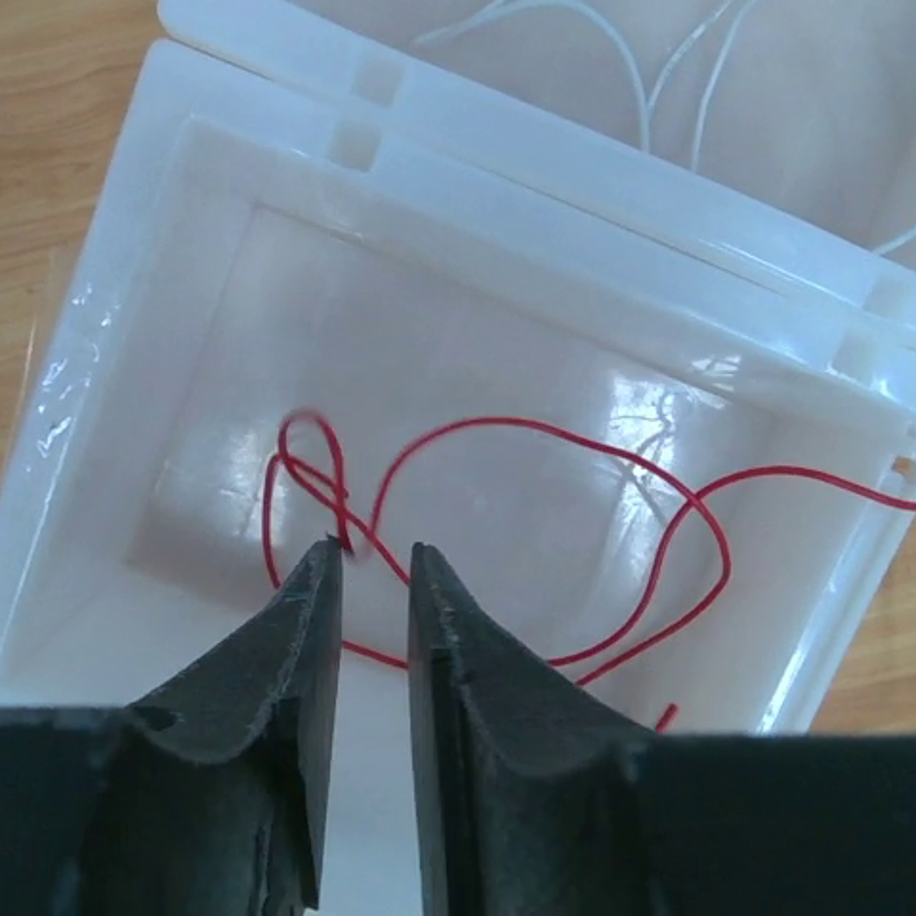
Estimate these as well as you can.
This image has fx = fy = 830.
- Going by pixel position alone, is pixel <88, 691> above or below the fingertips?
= below
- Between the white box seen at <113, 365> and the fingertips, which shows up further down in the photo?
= the fingertips
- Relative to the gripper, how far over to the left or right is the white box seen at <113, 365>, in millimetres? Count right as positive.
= -43
